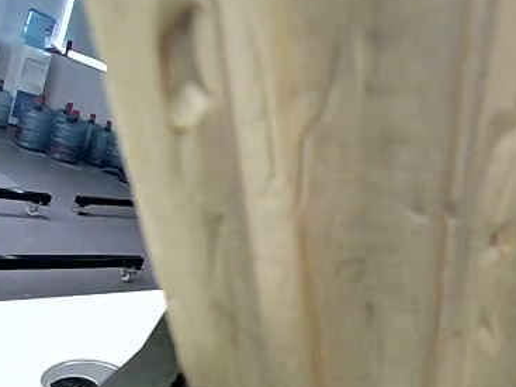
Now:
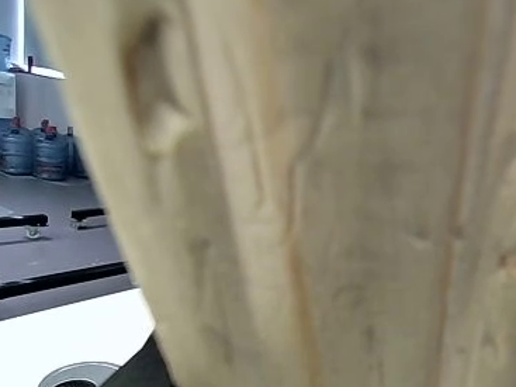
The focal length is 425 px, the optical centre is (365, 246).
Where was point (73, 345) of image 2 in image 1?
[80, 340]
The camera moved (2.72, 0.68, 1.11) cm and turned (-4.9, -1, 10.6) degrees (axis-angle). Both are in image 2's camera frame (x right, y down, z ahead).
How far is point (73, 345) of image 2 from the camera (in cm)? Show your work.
In image 1: (80, 340)
Lens distortion: small
With the camera's turn undone = (80, 340) rotated by (4.9, 1, -10.6) degrees = (114, 350)
Disparity in x = 114 - 73 = 41 px
Pixels from centre = 114 - 365 = -251 px
Depth = (focal length × move right - pixels from centre × move ahead) / disparity = (425 × 2.72 - (-251) × 1.11) / 41 = (1156 - (-278.61)) / 41 = 1434.61 / 41 = 35.0 cm
